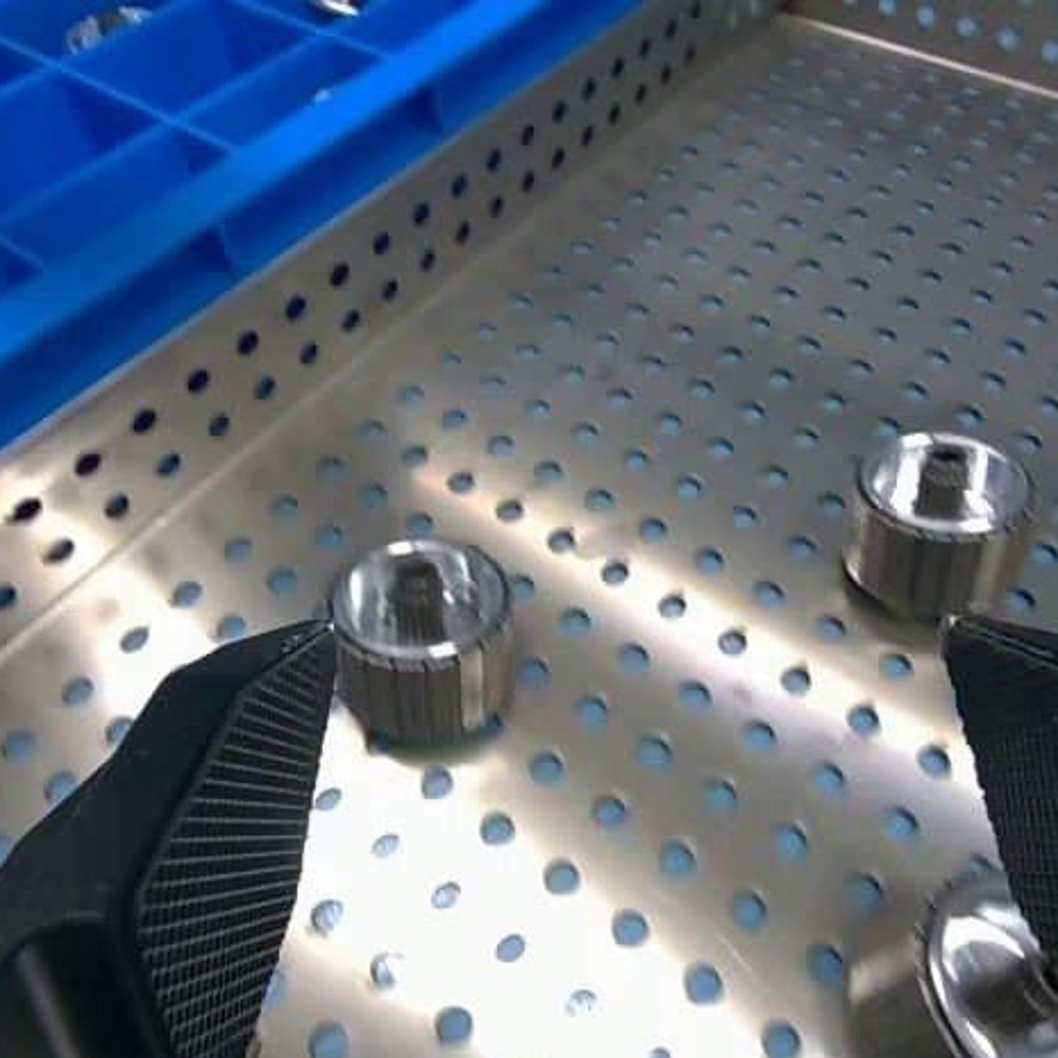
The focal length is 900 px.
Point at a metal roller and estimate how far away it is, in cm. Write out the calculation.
Location: (943, 500)
Edges: (923, 617), (953, 435)
Size in pixels = √((953 − 923)² + (617 − 435)²) = 184 px
True size ≈ 4.4 cm
Depth = focal length × true size / size in pixels = 900 × 4.4 / 184 = 21.5 cm
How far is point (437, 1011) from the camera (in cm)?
16.8
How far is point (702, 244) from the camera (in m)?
0.313
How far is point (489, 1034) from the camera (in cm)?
16.5
